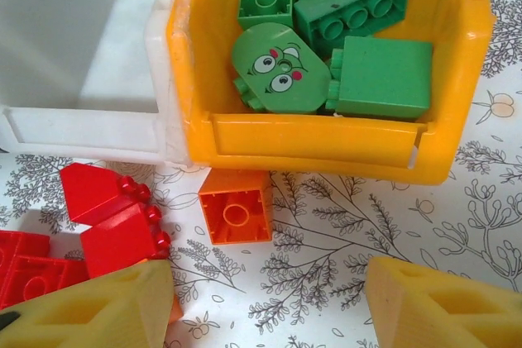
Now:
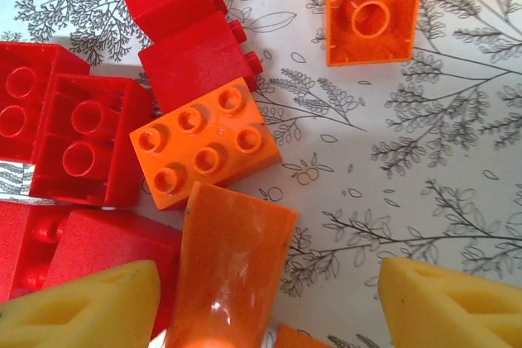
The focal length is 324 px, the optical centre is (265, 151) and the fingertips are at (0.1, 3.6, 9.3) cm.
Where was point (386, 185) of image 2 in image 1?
[259, 340]
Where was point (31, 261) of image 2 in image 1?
out of view
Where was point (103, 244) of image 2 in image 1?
out of view
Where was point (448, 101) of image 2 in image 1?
[307, 268]
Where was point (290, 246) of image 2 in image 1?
out of view
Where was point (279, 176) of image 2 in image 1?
[179, 330]
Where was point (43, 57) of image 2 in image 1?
[11, 241]
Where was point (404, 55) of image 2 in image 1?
[265, 237]
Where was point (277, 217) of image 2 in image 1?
out of view
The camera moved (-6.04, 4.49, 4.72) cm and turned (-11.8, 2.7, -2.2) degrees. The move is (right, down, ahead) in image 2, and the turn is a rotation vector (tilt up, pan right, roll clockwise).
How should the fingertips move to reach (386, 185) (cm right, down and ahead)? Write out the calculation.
Same point in image 1: (259, 340)
Lens distortion: small
Without the rotation = (259, 340) rotated by (11.8, -2.7, 2.2) degrees = (239, 259)
Shift in x = 239 - 386 = -147 px
Pixels from centre = 239 - 265 = -26 px
Depth = (focal length · move right - pixels from centre · move ahead) / shift = (324 · (-6.04) - (-26) · 4.72) / (-147) = (-1956.96 - (-122.72)) / (-147) = -1834.24 / (-147) = 12.5 cm
Right of the camera = (x - centre x) · depth / focal length = (386 - 265) · 12.5 / 324 = 4.7 cm
Down from the camera = (y - centre y) · depth / focal length = (185 - 151) · 12.5 / 324 = 1.3 cm
Offset = (right, down, depth) - fingertips = (4.7, 1.3, 12.5) - (0.1, 3.6, 9.3) = (4.6, -2.3, 3.2) cm
Would closing now pinch that exact spot? no
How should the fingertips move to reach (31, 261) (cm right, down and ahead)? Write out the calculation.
Same point in image 1: out of view, so can't triangulate
Estimated depth ≈ 10.9 cm
Right of the camera ≈ -8.0 cm
Down from the camera ≈ 3.8 cm
Offset = (right, down, depth) - fingertips = (-8.0, 3.8, 10.9) - (0.1, 3.6, 9.3) = (-8.1, 0.2, 1.6) cm
Would closing now pinch that exact spot? no
